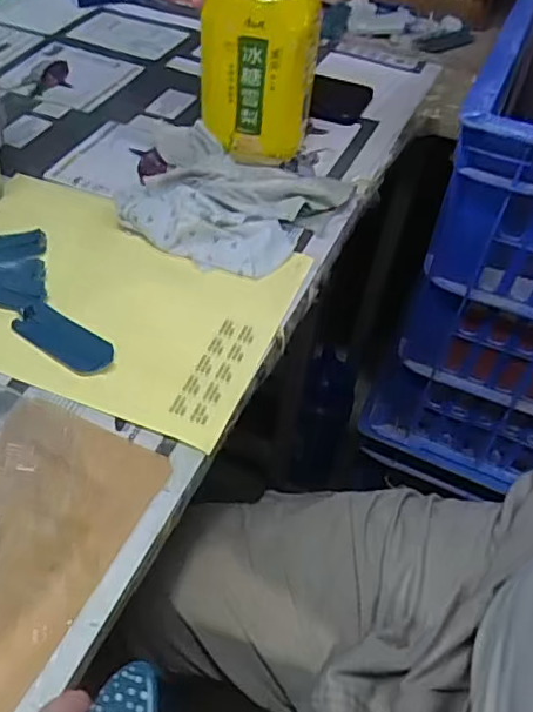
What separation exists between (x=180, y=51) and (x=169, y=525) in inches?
24.86

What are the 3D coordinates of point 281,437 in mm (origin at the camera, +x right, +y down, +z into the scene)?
(22, 143, 1154)

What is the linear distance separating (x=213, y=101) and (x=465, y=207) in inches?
9.49

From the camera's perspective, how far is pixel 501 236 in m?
0.595

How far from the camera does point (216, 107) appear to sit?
59.0cm

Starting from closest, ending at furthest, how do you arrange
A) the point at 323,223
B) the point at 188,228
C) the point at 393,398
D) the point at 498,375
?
the point at 188,228 → the point at 323,223 → the point at 498,375 → the point at 393,398

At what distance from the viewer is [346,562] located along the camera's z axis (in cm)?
52.6

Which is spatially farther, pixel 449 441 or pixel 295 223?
pixel 449 441

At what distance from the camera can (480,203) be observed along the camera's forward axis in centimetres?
57.7

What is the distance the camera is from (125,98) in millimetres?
692

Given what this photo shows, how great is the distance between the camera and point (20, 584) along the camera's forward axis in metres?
0.335

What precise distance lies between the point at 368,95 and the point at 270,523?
1.594ft

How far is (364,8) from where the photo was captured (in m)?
0.900

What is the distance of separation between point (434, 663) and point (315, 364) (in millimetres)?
684

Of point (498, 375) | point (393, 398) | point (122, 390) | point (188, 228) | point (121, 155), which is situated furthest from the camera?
point (393, 398)

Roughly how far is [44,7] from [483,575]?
2.765 ft

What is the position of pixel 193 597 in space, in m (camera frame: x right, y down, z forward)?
(-0.060, 0.192, 0.516)

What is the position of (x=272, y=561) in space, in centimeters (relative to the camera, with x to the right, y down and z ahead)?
(0.4, 16.5, 52.8)

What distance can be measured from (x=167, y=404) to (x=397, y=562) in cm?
22.2

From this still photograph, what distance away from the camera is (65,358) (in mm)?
441

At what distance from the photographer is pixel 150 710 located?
196 mm

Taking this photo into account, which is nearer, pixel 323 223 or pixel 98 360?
pixel 98 360

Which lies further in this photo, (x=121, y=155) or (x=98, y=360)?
(x=121, y=155)
